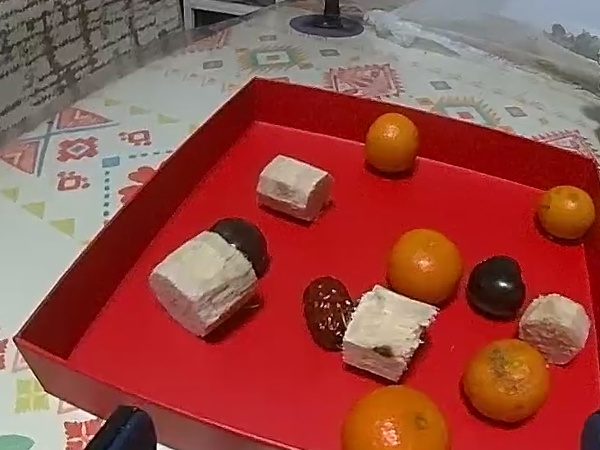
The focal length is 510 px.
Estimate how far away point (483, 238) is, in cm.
27.9
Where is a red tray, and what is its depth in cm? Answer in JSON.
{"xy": [257, 401], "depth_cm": 18.7}
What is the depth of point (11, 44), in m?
0.426
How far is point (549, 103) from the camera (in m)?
0.453
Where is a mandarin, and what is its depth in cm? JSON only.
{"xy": [394, 430], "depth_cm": 15.3}
